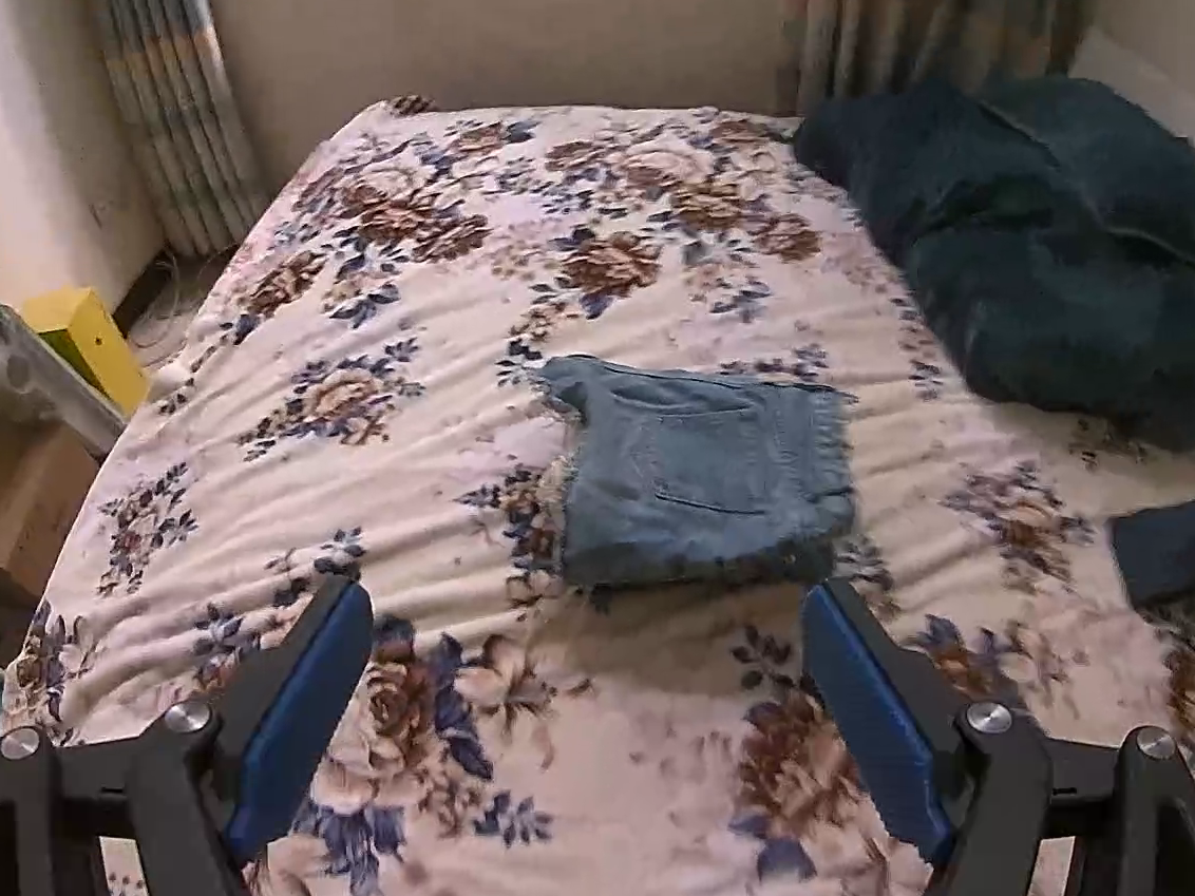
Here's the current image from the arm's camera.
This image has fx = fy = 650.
camera-to-dark blue garment at column 698, row 478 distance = 63.2 centimeters
depth at the bedspread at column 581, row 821 = 49.7 centimeters
the dark blue garment at column 698, row 478 width, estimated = 27.9 centimeters
the dark blue garment at column 698, row 478 / the bedspread at column 581, row 821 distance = 35.1 centimeters
